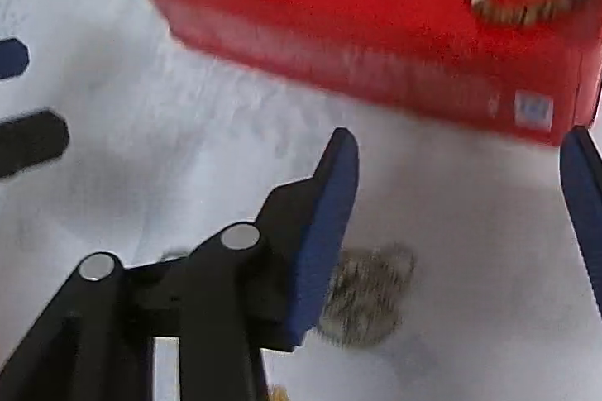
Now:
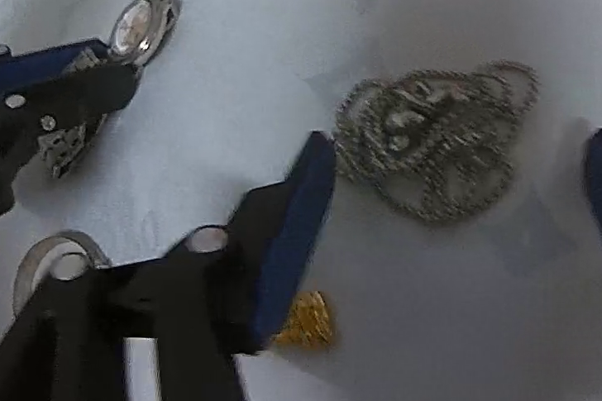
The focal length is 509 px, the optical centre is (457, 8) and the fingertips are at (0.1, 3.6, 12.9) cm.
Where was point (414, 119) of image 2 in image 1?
[337, 280]
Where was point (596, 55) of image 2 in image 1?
[460, 241]
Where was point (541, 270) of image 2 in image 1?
[419, 381]
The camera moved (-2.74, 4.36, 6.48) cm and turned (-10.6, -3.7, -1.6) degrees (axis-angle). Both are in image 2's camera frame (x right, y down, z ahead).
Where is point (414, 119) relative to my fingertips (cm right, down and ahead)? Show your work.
Match in image 1: (337, 280)
Lens distortion: too large to triangulate
Depth ~ 13.6 cm
Right of the camera = (x - centre x) * depth / focal length = (414 - 457) * 13.6 / 509 = -1.1 cm
Down from the camera = (y - centre y) * depth / focal length = (119 - 8) * 13.6 / 509 = 3.0 cm
Offset = (right, down, depth) - fingertips = (-1.1, 3.0, 13.6) - (0.1, 3.6, 12.9) = (-1.2, -0.6, 0.7) cm
Between the fingers? maybe
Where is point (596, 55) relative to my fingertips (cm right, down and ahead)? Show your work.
Match in image 1: (460, 241)
Lens distortion: large, but it has little effect on this depth
Without the rotation = (460, 241) rotated by (10.6, 3.7, 1.6) degrees = (487, 136)
Shift in x = 487 - 596 = -109 px
Pixels from centre = 487 - 457 = 30 px
Depth = (focal length * move right - pixels from centre * move ahead) / shift = (509 * (-2.74) - 30 * 6.48) / (-109) = (-1394.66 - 194.4) / (-109) = -1589.06 / (-109) = 14.6 cm
Right of the camera ~ 4.1 cm
Down from the camera ~ 1.4 cm
Offset = (right, down, depth) - fingertips = (4.1, 1.4, 14.6) - (0.1, 3.6, 12.9) = (4.0, -2.2, 1.7) cm
Between the fingers? no
